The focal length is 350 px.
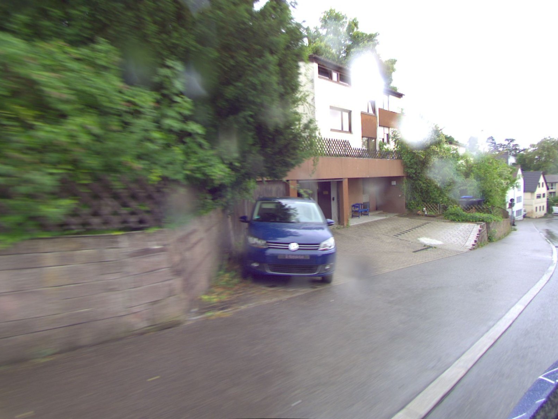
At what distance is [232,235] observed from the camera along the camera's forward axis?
9548mm

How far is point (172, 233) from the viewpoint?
157 inches

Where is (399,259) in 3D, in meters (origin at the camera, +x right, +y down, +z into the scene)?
(3.41, 1.36, 9.92)

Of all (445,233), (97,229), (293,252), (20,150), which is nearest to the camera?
(20,150)

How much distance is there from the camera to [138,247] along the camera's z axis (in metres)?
3.73

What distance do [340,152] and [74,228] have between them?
45.4ft

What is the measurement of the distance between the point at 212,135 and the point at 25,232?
144 inches

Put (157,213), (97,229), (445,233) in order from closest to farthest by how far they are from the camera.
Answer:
(97,229) < (157,213) < (445,233)

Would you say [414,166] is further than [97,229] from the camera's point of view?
Yes

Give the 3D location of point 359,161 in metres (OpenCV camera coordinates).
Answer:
(3.92, -2.26, 17.01)

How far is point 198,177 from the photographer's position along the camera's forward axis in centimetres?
494

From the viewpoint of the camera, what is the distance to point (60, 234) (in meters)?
3.32

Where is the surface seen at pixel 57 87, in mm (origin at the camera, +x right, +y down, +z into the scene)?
(-1935, -1023, 2981)

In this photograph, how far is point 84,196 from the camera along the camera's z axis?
3.68 meters

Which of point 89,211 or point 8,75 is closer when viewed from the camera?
point 8,75

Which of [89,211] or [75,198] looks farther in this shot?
[89,211]

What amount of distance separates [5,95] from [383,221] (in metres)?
16.7

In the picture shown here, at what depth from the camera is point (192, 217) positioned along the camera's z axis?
17.5ft

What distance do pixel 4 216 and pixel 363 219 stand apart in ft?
56.9

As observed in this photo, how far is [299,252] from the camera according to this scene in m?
5.90

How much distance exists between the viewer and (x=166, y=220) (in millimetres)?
4129

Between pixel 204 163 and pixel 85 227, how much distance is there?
1709 mm

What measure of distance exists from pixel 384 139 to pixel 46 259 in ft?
86.4
